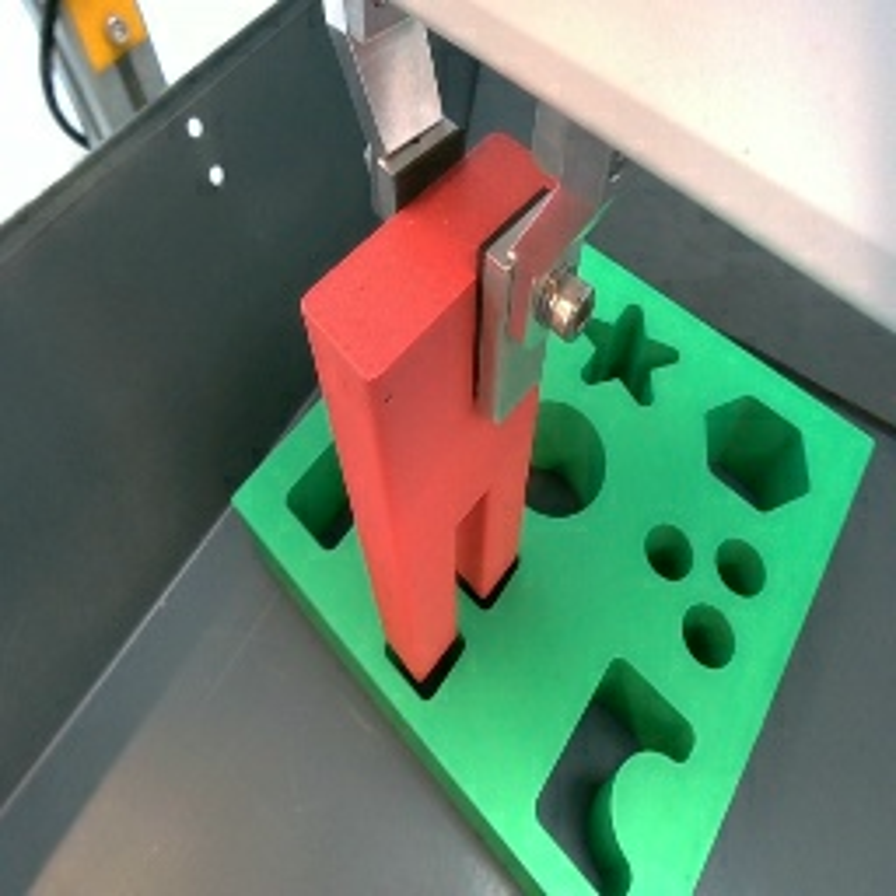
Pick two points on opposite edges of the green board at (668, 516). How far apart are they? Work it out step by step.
Physical span ≈ 24.2 cm
Opposite edges: (403, 729), (813, 401)
Apparent span = √((813 − 403)² + (729 − 401)²) = 525 px
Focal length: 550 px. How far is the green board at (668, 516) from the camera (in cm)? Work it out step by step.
Depth = focal length × physical span / apparent span = 550 × 24.2 / 525 = 25.4 cm
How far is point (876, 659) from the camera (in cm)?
27.5
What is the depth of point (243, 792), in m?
0.258
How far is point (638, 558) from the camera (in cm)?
24.9
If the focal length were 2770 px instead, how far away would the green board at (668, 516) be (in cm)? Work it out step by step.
Depth = focal length × physical span / apparent span = 2770 × 24.2 / 525 = 127.7 cm
